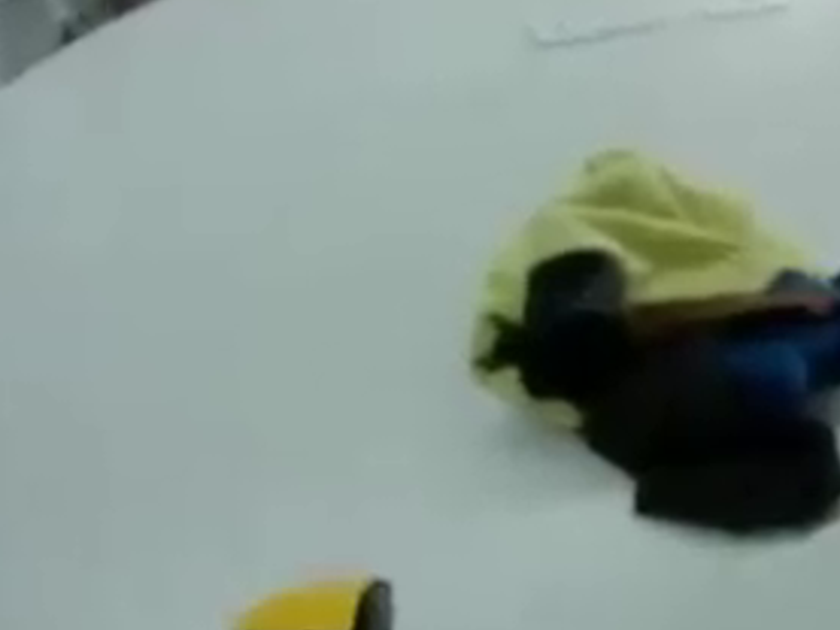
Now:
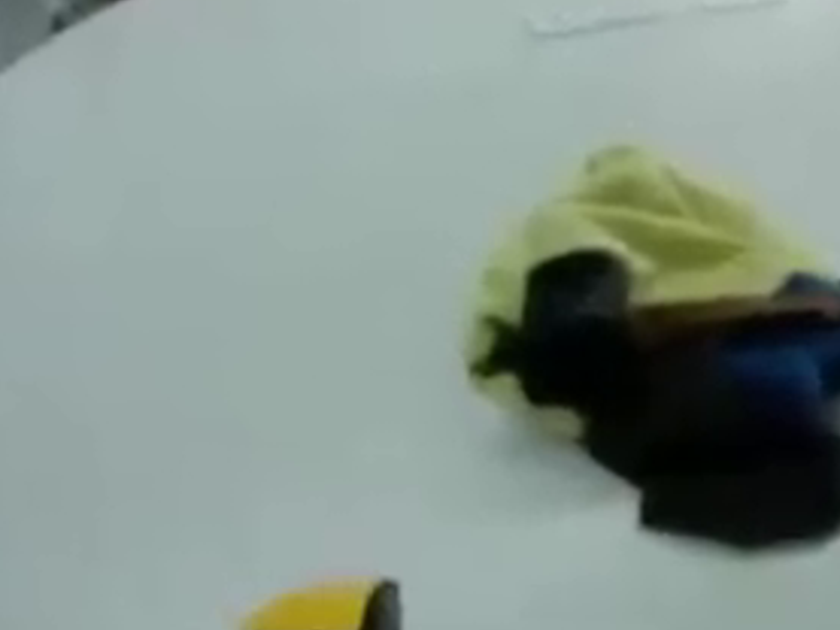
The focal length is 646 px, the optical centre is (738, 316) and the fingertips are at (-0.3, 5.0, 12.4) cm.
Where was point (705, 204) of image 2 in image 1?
[699, 206]
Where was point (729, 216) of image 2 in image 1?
[723, 216]
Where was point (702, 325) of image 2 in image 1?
[695, 322]
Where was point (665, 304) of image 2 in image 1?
[660, 302]
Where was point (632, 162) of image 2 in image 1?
[629, 165]
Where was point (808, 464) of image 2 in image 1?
[797, 455]
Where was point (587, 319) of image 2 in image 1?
[584, 314]
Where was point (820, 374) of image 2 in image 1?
[807, 367]
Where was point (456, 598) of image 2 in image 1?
[452, 591]
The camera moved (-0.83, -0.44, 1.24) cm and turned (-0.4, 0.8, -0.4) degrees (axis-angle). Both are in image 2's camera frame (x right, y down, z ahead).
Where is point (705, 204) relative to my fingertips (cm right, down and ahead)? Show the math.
Same point in image 1: (699, 206)
Lens distortion: small
With the camera's turn undone = (699, 206) rotated by (0.4, -0.8, 0.4) degrees = (691, 201)
Shift in x = 691 - 705 = -14 px
Pixels from centre = 691 - 738 = -47 px
Depth = (focal length · move right - pixels from centre · move ahead) / shift = (646 · (-0.83) - (-47) · 1.24) / (-14) = (-536.18 - (-58.28)) / (-14) = -477.9 / (-14) = 34.1 cm
Right of the camera = (x - centre x) · depth / focal length = (705 - 738) · 34.1 / 646 = -1.7 cm
Down from the camera = (y - centre y) · depth / focal length = (204 - 316) · 34.1 / 646 = -5.9 cm
Offset = (right, down, depth) - fingertips = (-1.7, -5.9, 34.1) - (-0.3, 5.0, 12.4) = (-1.4, -10.9, 21.7) cm
If I closed now, would that point be between the fingertips? no
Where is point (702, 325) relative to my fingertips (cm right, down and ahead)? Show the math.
Same point in image 1: (695, 322)
Lens distortion: small
With the camera's turn undone = (695, 322) rotated by (0.4, -0.8, 0.4) degrees = (686, 317)
Shift in x = 686 - 702 = -16 px
Pixels from centre = 686 - 738 = -52 px
Depth = (focal length · move right - pixels from centre · move ahead) / shift = (646 · (-0.83) - (-52) · 1.24) / (-16) = (-536.18 - (-64.48)) / (-16) = -471.7 / (-16) = 29.5 cm
Right of the camera = (x - centre x) · depth / focal length = (702 - 738) · 29.5 / 646 = -1.6 cm
Down from the camera = (y - centre y) · depth / focal length = (325 - 316) · 29.5 / 646 = 0.4 cm
Offset = (right, down, depth) - fingertips = (-1.6, 0.4, 29.5) - (-0.3, 5.0, 12.4) = (-1.3, -4.6, 17.1) cm
If I closed now, would that point be between the fingertips? no
